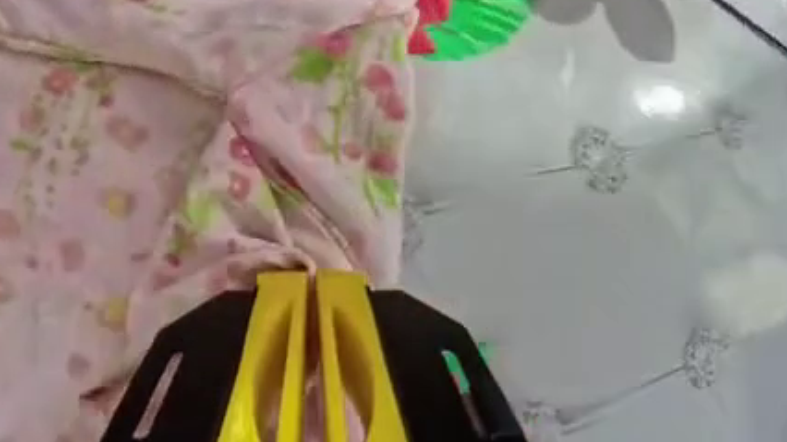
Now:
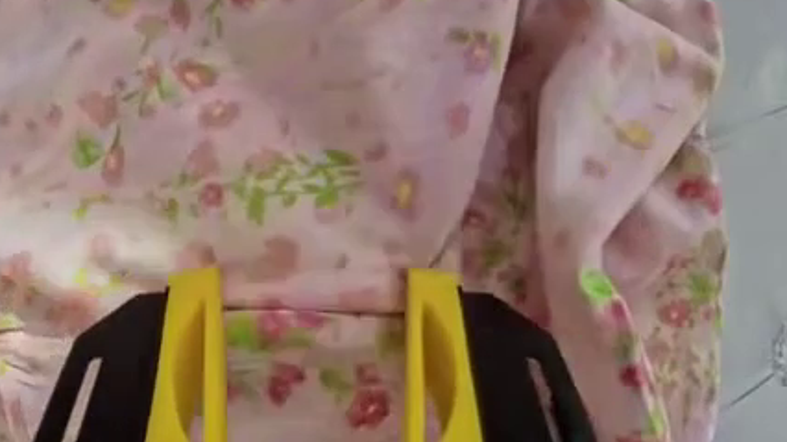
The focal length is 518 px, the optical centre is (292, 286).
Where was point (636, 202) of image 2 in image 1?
out of view
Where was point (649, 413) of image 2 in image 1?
out of view
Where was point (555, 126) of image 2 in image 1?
out of view
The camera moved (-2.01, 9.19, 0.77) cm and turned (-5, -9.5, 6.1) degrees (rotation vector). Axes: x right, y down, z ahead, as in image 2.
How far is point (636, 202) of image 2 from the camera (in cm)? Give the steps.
Match in image 1: out of view, so can't triangulate
Depth by eye ≈ 15.6 cm
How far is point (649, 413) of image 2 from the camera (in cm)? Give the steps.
Match in image 1: out of view, so can't triangulate
Depth by eye ≈ 13.9 cm
